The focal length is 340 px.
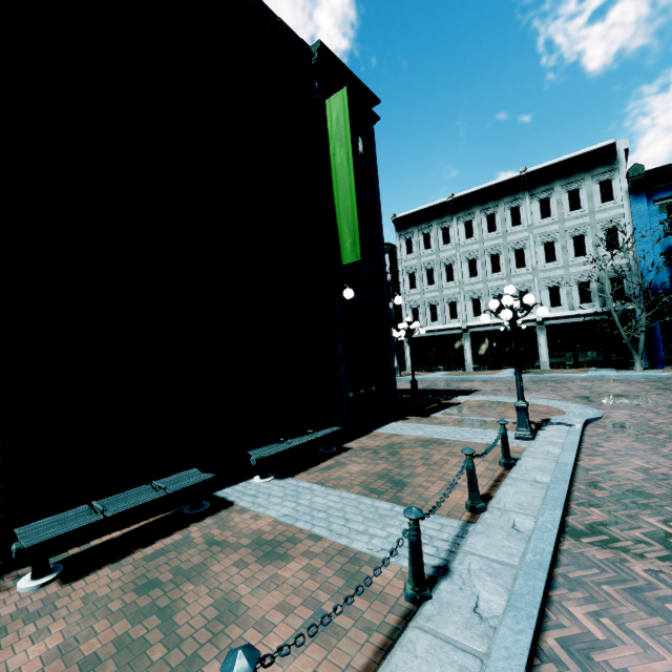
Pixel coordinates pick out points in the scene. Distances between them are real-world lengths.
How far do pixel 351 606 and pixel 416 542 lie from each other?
35.0 inches

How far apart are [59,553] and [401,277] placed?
1082 inches

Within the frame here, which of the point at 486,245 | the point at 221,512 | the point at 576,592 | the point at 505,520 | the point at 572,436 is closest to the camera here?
the point at 576,592

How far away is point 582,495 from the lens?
5355mm

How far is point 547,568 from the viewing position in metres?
3.53

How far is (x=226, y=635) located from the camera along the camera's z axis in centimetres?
306

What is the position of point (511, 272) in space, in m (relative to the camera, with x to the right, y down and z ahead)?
(12.53, -4.53, 23.94)

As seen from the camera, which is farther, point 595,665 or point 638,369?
point 638,369

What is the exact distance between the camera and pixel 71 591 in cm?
385

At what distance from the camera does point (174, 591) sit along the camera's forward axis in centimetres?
370

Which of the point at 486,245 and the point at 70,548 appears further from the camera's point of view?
the point at 486,245

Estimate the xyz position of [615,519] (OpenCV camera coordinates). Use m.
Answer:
(3.84, 2.51, 4.61)

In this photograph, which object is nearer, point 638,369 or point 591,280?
point 638,369

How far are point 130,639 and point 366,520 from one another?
9.57ft

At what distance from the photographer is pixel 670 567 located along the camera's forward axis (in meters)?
3.62

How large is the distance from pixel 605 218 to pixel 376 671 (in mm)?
25978

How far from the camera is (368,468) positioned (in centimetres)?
694

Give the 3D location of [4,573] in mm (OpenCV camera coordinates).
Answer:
(-4236, 3041, 4297)

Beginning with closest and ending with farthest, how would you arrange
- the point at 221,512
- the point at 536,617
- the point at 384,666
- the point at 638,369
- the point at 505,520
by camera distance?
the point at 384,666 < the point at 536,617 < the point at 505,520 < the point at 221,512 < the point at 638,369

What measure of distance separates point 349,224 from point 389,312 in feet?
13.0

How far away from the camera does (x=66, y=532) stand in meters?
4.04

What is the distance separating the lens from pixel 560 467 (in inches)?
241

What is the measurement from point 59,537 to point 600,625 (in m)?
5.94
